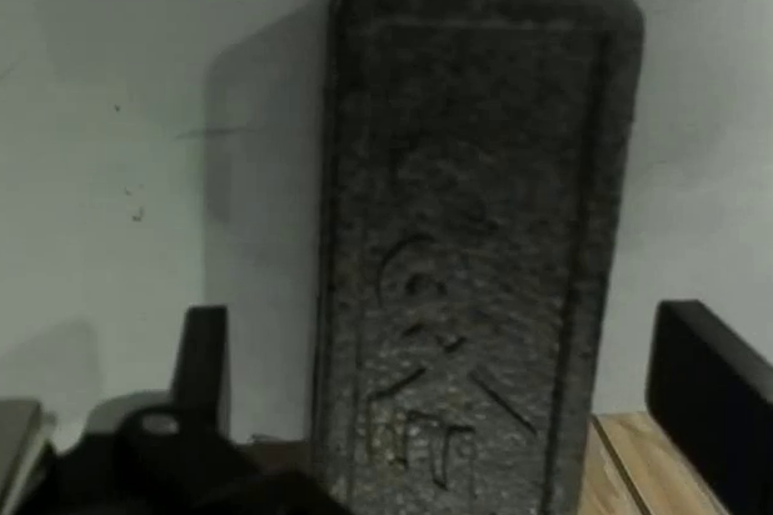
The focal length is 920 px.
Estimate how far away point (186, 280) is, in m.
0.20
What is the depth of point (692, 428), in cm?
15.0
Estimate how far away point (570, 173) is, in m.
0.17
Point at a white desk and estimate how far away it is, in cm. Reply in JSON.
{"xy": [49, 215], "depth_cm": 19.5}
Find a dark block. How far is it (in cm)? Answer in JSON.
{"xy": [468, 265], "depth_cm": 17.5}
